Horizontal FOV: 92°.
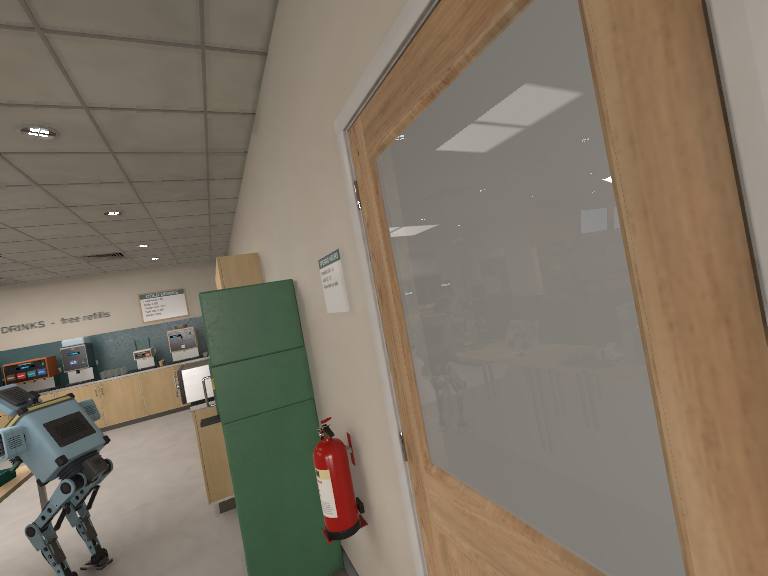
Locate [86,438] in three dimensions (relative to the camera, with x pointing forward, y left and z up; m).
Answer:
(2.510, 2.012, -1.018)

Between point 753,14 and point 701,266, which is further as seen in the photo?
point 701,266

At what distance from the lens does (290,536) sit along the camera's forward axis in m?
2.029

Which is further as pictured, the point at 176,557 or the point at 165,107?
the point at 176,557

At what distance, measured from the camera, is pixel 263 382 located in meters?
2.037

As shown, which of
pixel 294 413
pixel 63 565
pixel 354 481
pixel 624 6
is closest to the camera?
pixel 624 6

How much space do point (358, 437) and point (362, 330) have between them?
1.758 ft

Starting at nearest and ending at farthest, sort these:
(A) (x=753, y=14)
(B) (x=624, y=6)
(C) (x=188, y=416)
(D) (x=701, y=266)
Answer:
(A) (x=753, y=14) < (D) (x=701, y=266) < (B) (x=624, y=6) < (C) (x=188, y=416)

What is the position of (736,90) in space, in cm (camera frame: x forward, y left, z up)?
(33.4, -31.7, 17.8)

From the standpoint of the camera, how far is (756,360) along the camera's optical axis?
362 mm

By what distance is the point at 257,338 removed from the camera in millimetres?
2043

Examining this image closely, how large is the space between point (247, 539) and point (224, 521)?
46.29 inches

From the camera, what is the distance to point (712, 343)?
39.2 centimetres

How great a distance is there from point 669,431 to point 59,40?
240.7 centimetres

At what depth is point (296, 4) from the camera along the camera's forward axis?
1383 mm

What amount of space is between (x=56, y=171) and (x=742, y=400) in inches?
148.60

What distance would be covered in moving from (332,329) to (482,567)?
1017mm

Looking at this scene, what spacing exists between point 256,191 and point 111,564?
284.7cm

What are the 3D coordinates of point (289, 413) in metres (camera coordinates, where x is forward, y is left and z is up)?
(2.081, 0.530, -0.703)

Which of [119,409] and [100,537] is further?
[119,409]

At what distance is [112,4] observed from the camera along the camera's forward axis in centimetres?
146.1

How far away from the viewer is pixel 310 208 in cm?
164.8

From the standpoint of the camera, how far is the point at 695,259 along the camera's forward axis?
1.292ft
